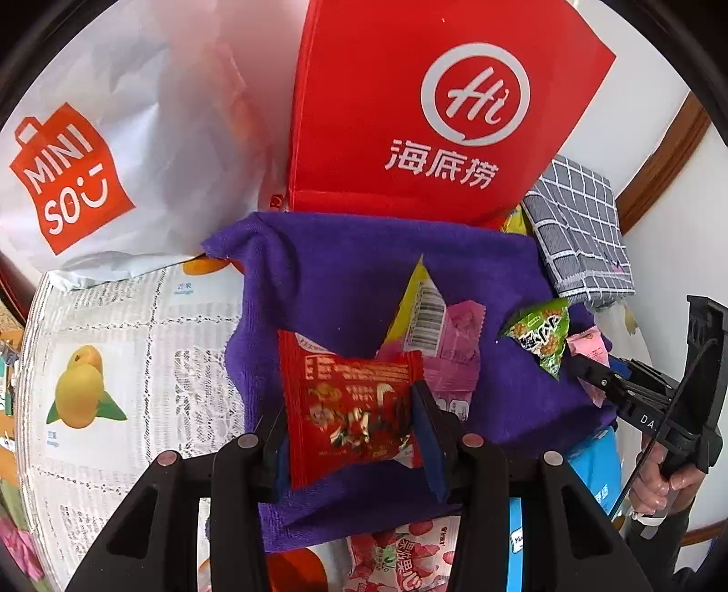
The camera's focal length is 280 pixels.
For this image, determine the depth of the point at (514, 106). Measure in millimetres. about 133 millimetres
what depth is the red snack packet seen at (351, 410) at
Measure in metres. about 0.094 metres
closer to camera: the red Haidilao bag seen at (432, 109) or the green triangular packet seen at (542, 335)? the red Haidilao bag
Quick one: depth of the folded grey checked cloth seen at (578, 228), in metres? about 0.277 metres
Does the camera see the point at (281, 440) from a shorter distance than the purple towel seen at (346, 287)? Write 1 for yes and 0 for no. 1
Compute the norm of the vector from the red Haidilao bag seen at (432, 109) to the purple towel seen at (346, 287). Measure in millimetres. about 144 millimetres
